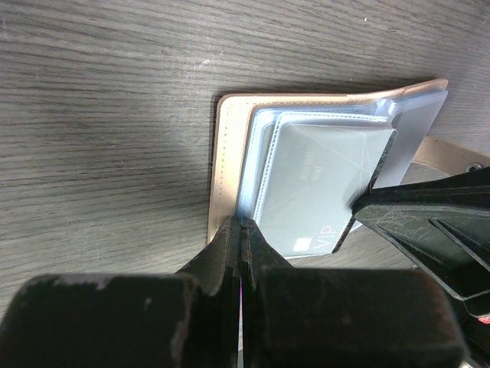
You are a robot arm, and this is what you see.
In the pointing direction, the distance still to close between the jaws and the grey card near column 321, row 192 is 13 mm.
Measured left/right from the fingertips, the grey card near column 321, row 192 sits 42 mm to the right.
